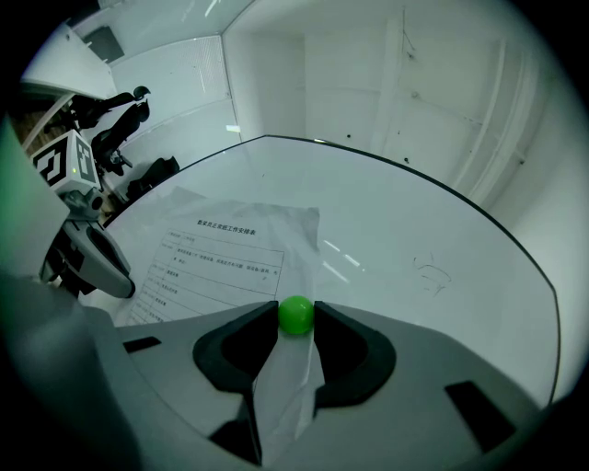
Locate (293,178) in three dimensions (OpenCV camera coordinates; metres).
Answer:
(-0.006, -0.104, 0.245)

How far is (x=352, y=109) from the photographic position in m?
1.738

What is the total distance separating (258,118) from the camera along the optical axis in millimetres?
2178

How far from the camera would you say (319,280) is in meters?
0.116

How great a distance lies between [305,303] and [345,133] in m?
2.909

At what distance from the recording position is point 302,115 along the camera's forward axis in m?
2.456

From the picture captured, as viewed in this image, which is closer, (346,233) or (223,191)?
(346,233)

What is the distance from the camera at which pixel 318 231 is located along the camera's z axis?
0.153m

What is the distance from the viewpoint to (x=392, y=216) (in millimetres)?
159

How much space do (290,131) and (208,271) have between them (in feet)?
11.104

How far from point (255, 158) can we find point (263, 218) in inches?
10.57

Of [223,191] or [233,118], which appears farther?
[233,118]

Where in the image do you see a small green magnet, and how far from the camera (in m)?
[295, 314], 0.097 m

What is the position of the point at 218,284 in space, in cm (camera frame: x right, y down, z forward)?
(-7.4, 4.8, 11.9)

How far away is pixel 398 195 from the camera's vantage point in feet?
0.619

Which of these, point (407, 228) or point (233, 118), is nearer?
point (407, 228)

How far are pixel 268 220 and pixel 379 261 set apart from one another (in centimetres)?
13.4

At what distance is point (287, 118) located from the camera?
239.2 centimetres
